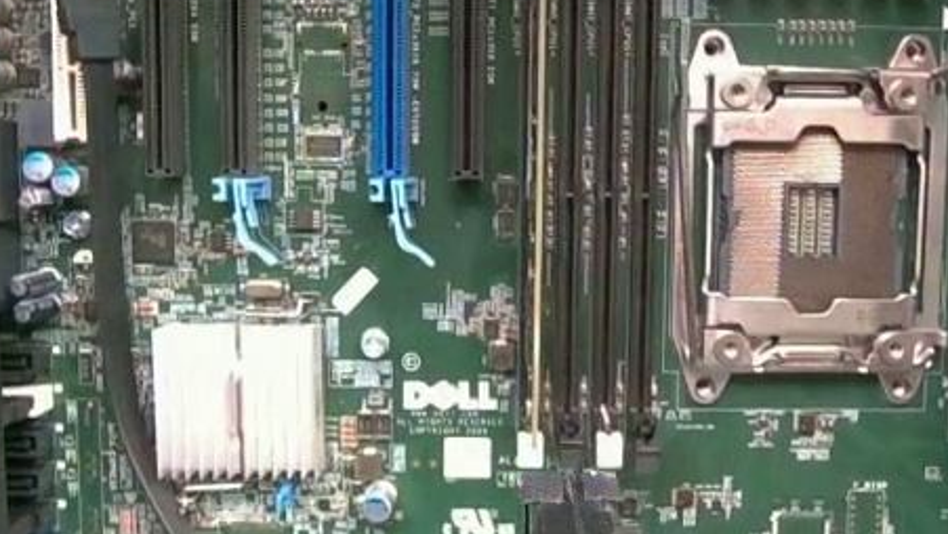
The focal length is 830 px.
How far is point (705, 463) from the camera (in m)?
0.236
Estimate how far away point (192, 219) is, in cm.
22.9
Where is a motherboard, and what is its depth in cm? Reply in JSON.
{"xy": [560, 141], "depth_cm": 22.6}
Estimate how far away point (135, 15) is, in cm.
22.5
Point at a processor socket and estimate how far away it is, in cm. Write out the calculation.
Location: (806, 177)
Opposite edges: (809, 68), (809, 371)
Size in the image = 371 - 68 = 303 px
Physical size ≈ 8.3 cm
Depth = focal length · physical size / size in the image = 830 · 8.3 / 303 = 22.7 cm
